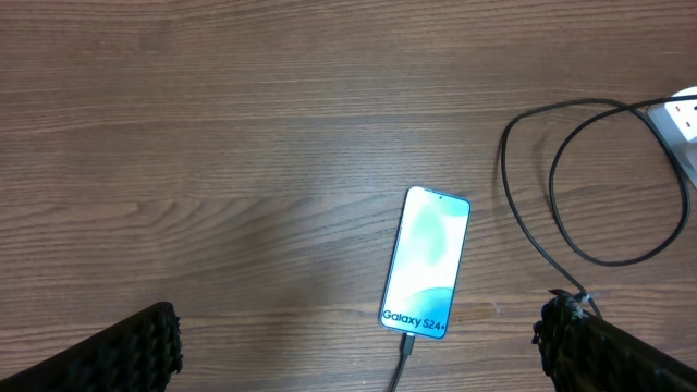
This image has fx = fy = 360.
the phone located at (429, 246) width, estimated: 7.5 cm
